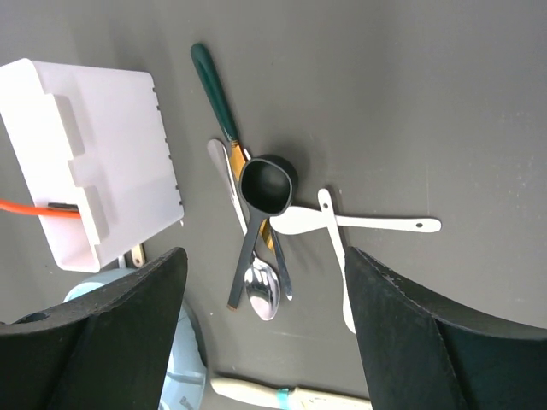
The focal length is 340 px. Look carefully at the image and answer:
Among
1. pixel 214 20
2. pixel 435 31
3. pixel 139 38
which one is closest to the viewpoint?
pixel 435 31

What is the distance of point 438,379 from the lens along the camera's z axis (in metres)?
0.067

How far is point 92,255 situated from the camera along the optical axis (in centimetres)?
26.4

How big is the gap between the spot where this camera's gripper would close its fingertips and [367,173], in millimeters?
132

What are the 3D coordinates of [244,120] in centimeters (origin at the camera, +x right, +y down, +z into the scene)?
(-2.3, -7.2, 27.5)

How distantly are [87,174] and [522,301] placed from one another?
1.042ft

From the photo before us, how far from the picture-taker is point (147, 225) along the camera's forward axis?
0.290 m

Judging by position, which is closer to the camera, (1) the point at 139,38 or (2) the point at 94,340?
(2) the point at 94,340

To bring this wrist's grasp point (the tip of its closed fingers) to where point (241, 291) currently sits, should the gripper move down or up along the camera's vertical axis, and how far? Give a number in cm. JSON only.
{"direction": "down", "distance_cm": 6.2}

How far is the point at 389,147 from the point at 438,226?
67 mm

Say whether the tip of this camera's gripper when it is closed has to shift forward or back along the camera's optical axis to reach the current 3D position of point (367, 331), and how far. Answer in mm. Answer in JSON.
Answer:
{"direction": "back", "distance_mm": 34}

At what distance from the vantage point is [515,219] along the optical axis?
218 millimetres

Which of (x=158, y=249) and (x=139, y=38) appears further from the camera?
(x=158, y=249)

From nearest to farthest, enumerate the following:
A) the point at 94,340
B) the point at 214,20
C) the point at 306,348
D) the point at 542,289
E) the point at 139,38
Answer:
the point at 94,340, the point at 542,289, the point at 214,20, the point at 139,38, the point at 306,348

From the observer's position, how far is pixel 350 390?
0.321 m

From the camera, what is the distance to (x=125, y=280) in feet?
0.333

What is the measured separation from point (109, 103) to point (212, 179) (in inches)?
4.06

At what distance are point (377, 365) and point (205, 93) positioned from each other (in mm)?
246

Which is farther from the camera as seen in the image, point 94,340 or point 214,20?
point 214,20

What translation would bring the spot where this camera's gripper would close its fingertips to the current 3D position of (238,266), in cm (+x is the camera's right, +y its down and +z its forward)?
(-2.8, 3.3, 15.9)

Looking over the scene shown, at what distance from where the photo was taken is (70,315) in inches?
2.92

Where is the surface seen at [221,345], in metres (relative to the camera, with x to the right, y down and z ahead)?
(-0.058, 0.155, 0.377)

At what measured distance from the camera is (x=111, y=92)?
0.843 feet

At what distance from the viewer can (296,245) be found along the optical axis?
29.4cm

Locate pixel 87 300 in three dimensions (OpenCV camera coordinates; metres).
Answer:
(-0.049, 0.024, 0.087)

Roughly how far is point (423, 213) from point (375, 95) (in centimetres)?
9.1

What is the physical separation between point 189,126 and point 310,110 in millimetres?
114
